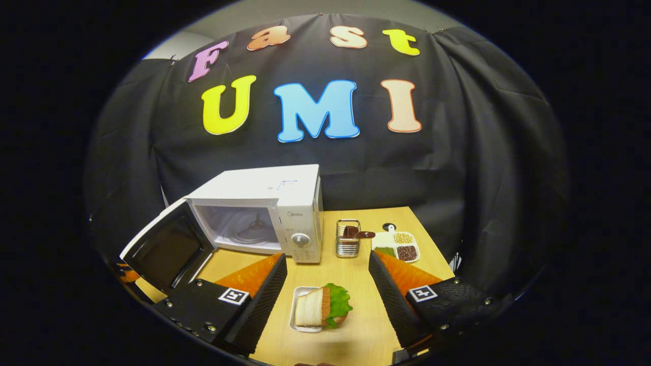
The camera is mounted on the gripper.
(1) From the camera, how far is pixel column 352, row 192?
a) 110 centimeters
b) 74 centimeters
c) 162 centimeters
Solution: b
(2) Measure the straight-line distance from pixel column 433, row 210 to pixel column 253, row 145.
a) 96 centimeters
b) 246 centimeters
c) 154 centimeters
d) 392 centimeters
Solution: a
(3) Does pixel column 387, row 269 lie farther from the camera than pixel column 343, row 108?
a) No
b) Yes
Solution: a
(4) i need the depth for pixel column 381, row 80
a) 103 centimeters
b) 56 centimeters
Solution: b
(5) Estimate, in the real 3D scene, the distance from pixel column 381, row 80 to pixel column 343, row 108.
a) 12 centimeters
b) 26 centimeters
c) 2 centimeters
d) 5 centimeters
Solution: b
(6) i need the depth for pixel column 446, row 184
a) 39 centimeters
b) 68 centimeters
Solution: b
(7) Give the depth of pixel column 253, row 145 relative to the camera.
a) 16 centimeters
b) 33 centimeters
c) 127 centimeters
d) 64 centimeters
Solution: d
(8) is the camera less than 140 centimeters away from pixel column 433, row 210
a) No
b) Yes
Solution: b
